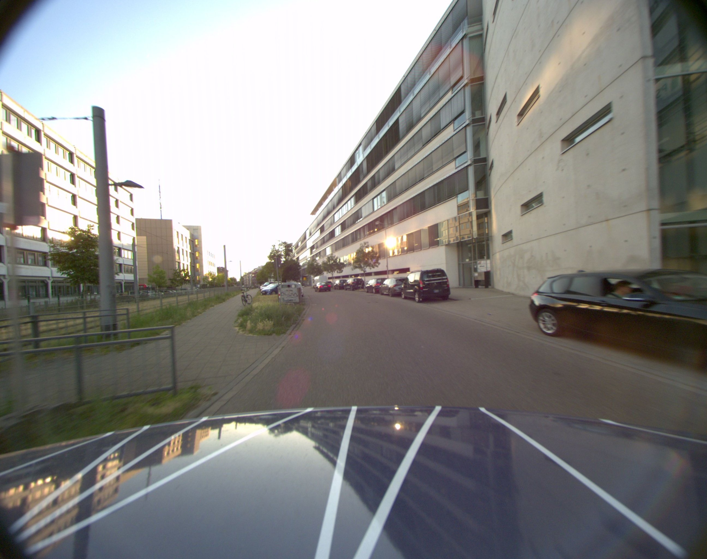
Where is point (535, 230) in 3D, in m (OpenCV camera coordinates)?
(8.30, -2.38, 11.41)

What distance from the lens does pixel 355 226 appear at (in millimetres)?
44553

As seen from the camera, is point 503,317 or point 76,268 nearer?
point 503,317

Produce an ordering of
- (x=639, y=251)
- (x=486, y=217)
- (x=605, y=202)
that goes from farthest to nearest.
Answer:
(x=486, y=217)
(x=605, y=202)
(x=639, y=251)

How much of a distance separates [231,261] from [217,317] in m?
20.5

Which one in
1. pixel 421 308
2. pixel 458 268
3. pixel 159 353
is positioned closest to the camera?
pixel 159 353

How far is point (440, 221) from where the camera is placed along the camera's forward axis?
23228 millimetres

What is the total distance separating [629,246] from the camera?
274 inches

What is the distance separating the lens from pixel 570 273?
923 centimetres

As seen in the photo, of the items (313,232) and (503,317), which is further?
(313,232)

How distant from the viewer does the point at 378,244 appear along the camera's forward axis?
35518 millimetres

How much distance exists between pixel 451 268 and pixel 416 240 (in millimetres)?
5580

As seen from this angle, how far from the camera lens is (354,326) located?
352 inches

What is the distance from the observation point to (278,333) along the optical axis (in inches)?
316

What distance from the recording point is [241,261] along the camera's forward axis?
52.0 m

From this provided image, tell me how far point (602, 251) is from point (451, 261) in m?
15.3

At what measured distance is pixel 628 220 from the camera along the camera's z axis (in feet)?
23.0

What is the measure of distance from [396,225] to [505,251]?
1657 centimetres

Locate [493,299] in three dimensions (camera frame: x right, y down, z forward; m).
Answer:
(7.40, 0.92, 13.30)

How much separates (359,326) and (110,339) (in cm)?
730

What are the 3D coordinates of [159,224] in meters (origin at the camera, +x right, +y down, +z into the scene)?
(-54.94, -16.14, 69.88)

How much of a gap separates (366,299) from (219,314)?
1030 cm

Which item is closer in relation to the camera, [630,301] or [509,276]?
[630,301]
